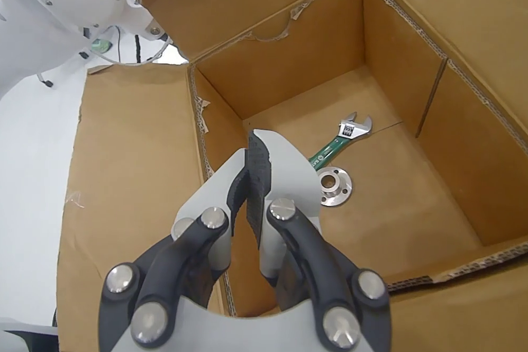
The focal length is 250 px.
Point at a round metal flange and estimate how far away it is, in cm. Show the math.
Position in the image: (333, 187)
Endpoints: (334, 167), (338, 205)
Apparent size = √((338 - 334)² + (205 - 167)²) = 38 px
True size ≈ 5.1 cm
Distance = focal length · true size / apparent size = 250 · 5.1 / 38 = 33.6 cm
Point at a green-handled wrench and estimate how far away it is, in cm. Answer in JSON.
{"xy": [339, 136], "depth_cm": 35.5}
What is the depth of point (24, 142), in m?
1.989
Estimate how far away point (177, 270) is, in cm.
7.0
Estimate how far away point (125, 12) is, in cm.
26.9
